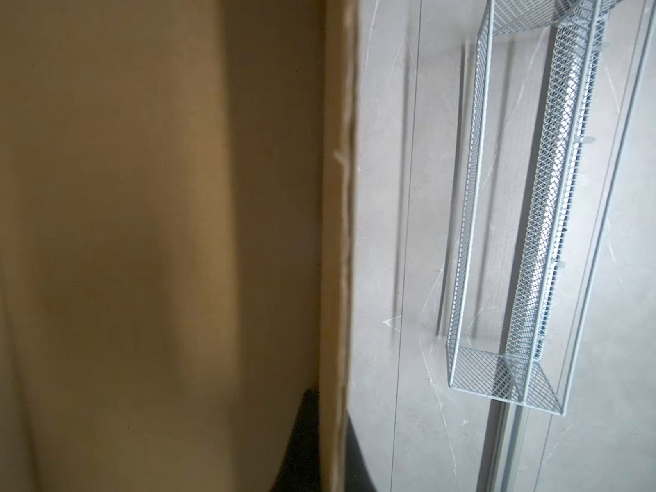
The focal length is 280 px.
Prompt: Estimate the real-world distance between the surface at (424, 332) and the surface at (494, 142). I need it in centimetres. Leave out the unit.
Response: 30.3

Prompt: Find out if the surface at (424, 332) is farther than 100 cm from the camera
Return a boolean.
Response: False

Prompt: How far off is the surface at (567, 222) from the surface at (481, 462)? I need it in centimetres. Leave out the unit.
Response: 43.3

Prompt: Let me know how far beyond the surface at (567, 222) the surface at (487, 320) sits along the viewing direction. I need it in centimetres. Leave out the unit.
Response: 6.7

Prompt: Depth reading at the surface at (560, 370)? I need it in centimetres. Leave out the unit.
Response: 43.8

Prompt: Seen from the camera, which is farther off, the surface at (333, 423) or the surface at (481, 462)?
Response: surface at (481, 462)

Prompt: Give me the depth of the surface at (494, 142). I need it in centimetres. Leave out the unit.
Response: 39.7

